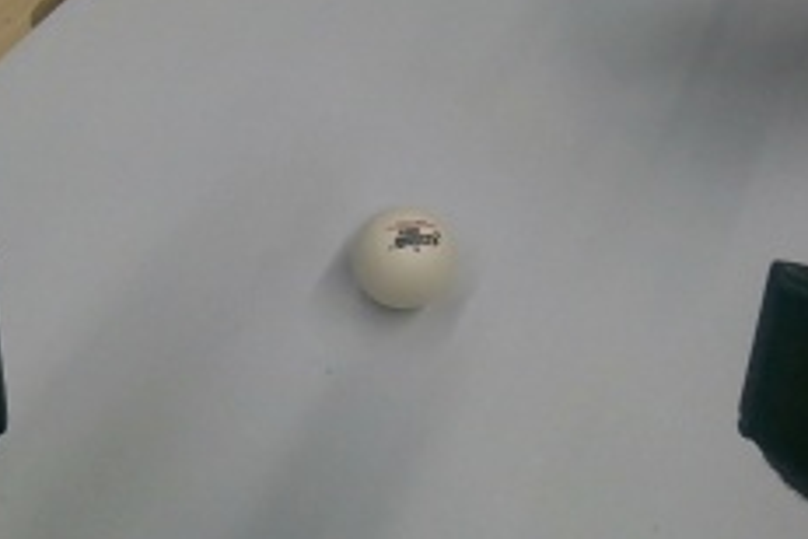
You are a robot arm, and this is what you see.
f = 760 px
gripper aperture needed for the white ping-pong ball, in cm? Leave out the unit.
3.9

